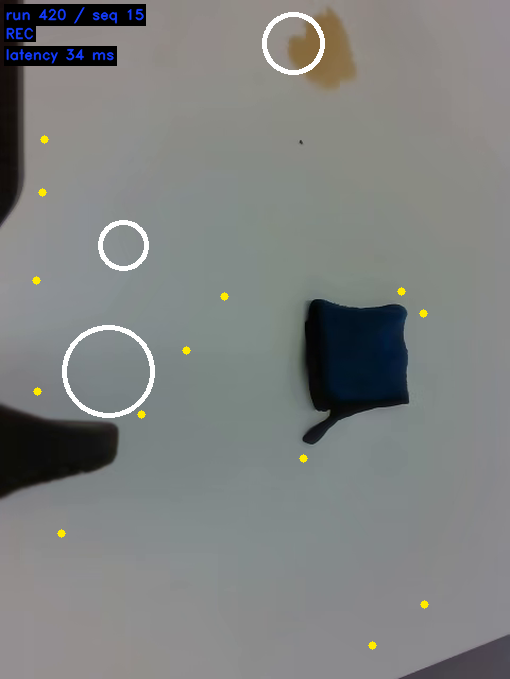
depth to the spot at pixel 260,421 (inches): 22
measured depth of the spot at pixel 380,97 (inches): 25
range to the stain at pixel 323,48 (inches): 24
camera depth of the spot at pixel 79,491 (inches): 19
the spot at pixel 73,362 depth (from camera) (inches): 19
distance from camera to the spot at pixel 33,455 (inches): 4
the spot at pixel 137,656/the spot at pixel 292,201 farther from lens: spot at pixel 292,201
